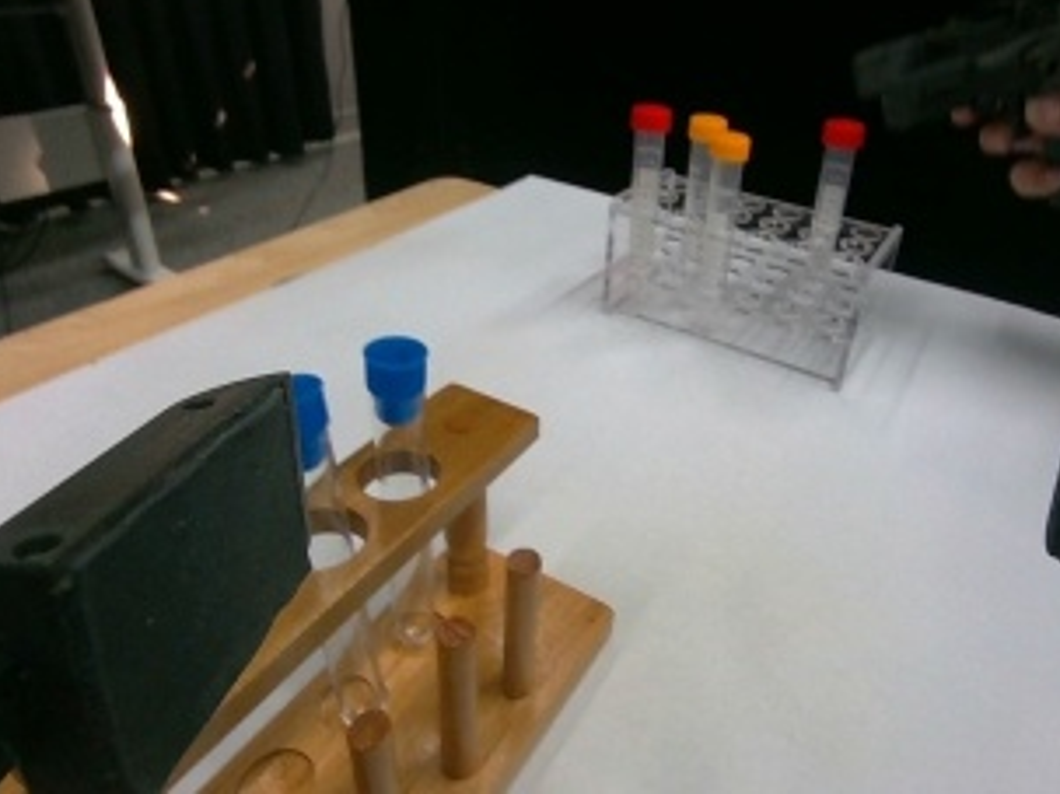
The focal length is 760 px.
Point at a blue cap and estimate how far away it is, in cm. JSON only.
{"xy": [397, 355], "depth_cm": 19.6}
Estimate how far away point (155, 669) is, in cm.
6.4
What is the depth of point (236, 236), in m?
1.978
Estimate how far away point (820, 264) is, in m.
0.400
